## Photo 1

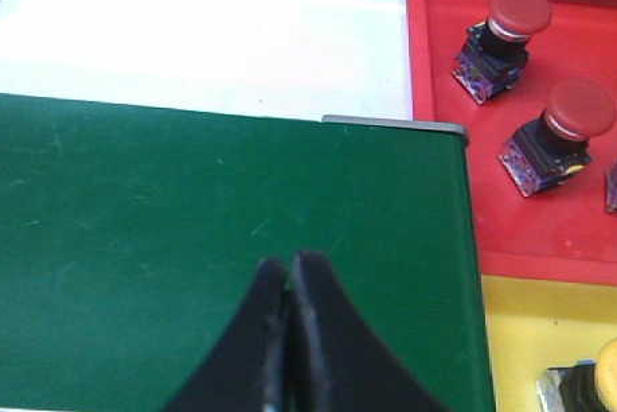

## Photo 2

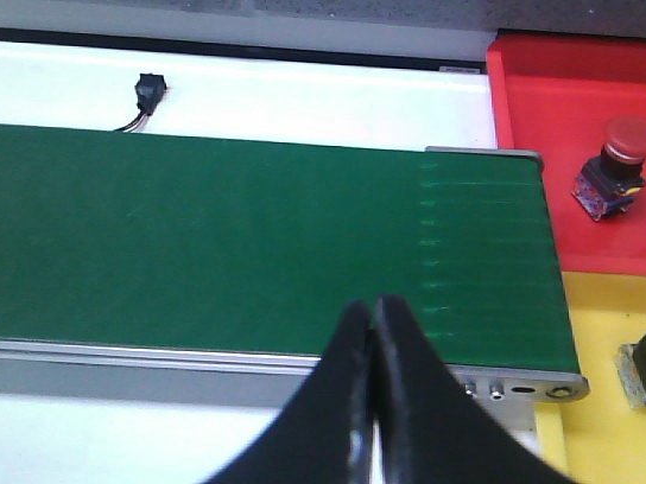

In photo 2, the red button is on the right.
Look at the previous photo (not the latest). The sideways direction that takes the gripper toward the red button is right.
